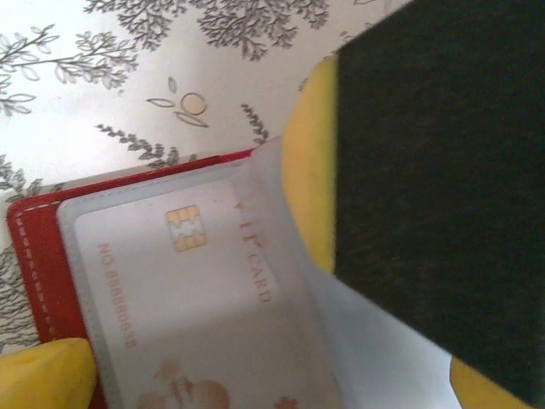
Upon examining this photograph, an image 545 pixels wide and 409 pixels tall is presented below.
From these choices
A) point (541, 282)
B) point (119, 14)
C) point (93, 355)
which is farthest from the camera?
point (119, 14)

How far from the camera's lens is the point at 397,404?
0.113 meters

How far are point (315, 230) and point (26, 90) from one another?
0.314 feet

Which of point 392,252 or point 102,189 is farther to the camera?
point 102,189

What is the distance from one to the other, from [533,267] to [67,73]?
12.3cm

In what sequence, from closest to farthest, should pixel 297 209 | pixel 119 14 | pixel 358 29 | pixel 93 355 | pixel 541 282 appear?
1. pixel 541 282
2. pixel 297 209
3. pixel 93 355
4. pixel 119 14
5. pixel 358 29

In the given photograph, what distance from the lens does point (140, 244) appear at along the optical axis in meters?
0.103

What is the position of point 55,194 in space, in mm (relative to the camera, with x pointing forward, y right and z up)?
(106, -58, 3)

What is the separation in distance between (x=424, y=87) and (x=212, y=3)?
101mm

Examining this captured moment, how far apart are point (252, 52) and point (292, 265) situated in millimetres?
71

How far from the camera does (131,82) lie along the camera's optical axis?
119 millimetres

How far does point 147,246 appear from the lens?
0.104 meters

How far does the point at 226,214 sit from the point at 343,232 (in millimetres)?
53

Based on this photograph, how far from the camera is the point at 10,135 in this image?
4.28 inches

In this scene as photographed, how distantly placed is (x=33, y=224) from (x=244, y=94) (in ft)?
0.234

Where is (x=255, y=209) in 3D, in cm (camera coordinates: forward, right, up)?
(11.2, -0.5, -0.1)

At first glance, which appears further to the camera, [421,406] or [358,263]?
[421,406]

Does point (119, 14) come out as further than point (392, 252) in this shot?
Yes

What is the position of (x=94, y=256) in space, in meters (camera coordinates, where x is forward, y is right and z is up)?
(0.101, -0.046, -0.013)

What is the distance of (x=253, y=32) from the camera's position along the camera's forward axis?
0.131m

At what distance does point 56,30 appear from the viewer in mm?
115

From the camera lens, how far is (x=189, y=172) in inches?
4.44

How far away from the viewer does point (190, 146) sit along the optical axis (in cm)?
12.0
